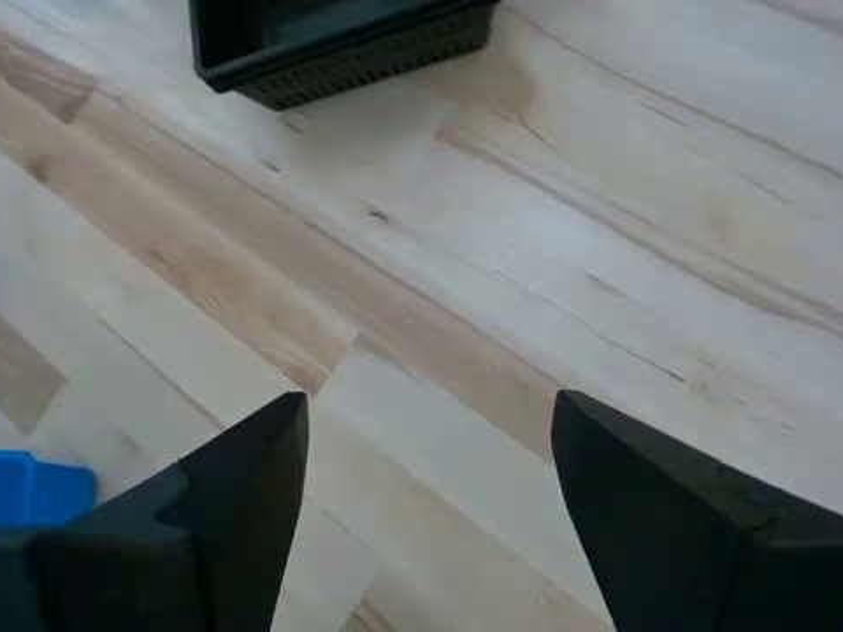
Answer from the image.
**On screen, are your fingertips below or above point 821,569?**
above

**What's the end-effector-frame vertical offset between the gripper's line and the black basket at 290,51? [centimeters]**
8.1 cm up

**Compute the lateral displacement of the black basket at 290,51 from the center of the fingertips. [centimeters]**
6.1 cm left

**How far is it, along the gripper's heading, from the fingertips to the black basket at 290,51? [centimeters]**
22.2 cm

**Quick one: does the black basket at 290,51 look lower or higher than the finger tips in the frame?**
higher

